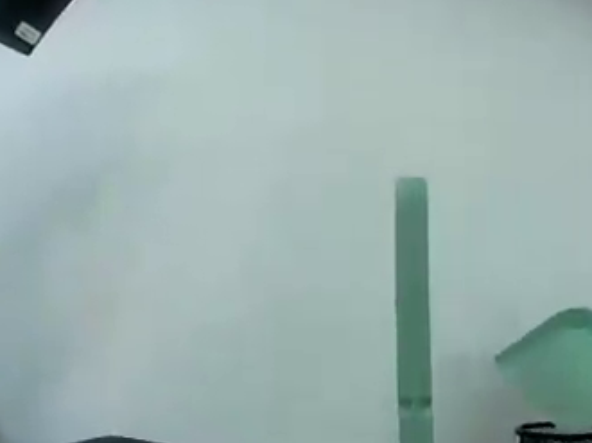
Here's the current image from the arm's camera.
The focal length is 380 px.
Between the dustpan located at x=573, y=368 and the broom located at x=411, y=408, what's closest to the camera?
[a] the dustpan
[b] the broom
[b]
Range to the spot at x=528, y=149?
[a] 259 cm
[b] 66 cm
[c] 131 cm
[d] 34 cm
[b]
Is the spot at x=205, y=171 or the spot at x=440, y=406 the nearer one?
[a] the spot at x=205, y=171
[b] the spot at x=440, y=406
[b]
